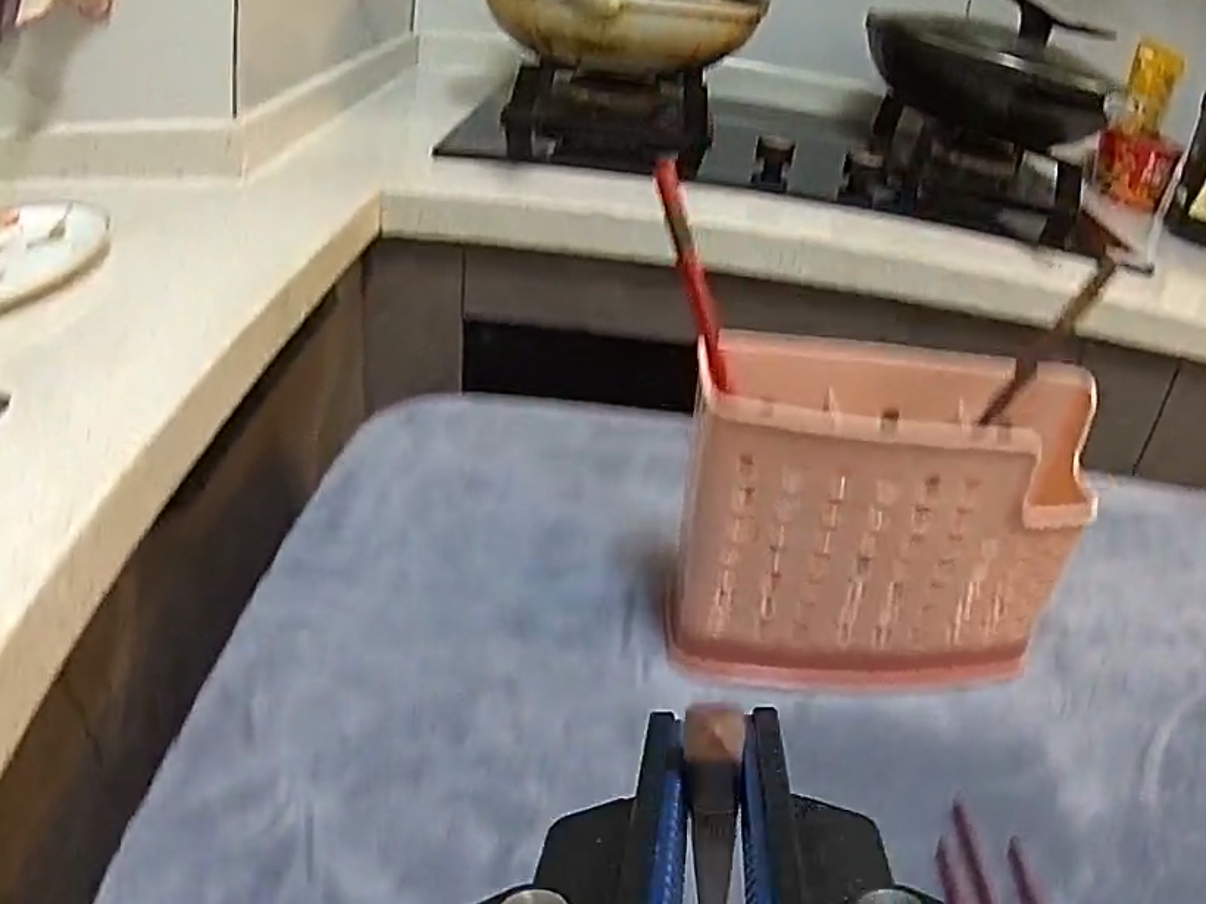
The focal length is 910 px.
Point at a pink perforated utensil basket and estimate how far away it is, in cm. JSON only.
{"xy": [858, 534], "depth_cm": 37.3}
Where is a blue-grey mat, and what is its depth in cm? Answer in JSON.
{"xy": [446, 725], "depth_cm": 37.2}
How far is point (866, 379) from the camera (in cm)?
39.9
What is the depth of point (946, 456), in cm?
35.2
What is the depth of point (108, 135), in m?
0.649
